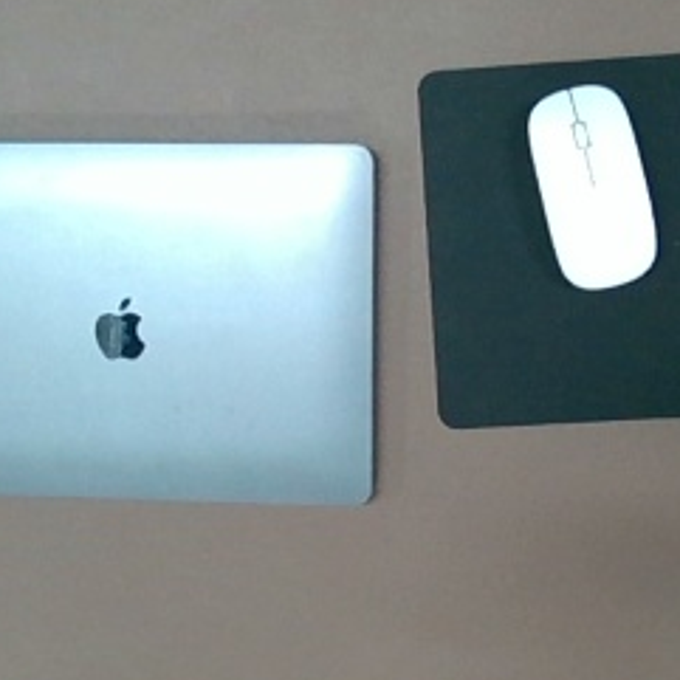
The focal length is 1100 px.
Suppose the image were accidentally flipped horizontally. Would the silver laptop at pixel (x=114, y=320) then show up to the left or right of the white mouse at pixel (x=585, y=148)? Right.
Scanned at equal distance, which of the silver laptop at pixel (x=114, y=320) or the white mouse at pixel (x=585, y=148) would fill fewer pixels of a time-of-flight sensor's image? The white mouse.
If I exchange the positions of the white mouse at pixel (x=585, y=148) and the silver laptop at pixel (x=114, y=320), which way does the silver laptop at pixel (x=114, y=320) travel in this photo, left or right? Right.
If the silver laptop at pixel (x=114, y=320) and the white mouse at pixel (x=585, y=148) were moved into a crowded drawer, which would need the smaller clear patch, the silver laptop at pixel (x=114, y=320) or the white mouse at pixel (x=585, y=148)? The white mouse.
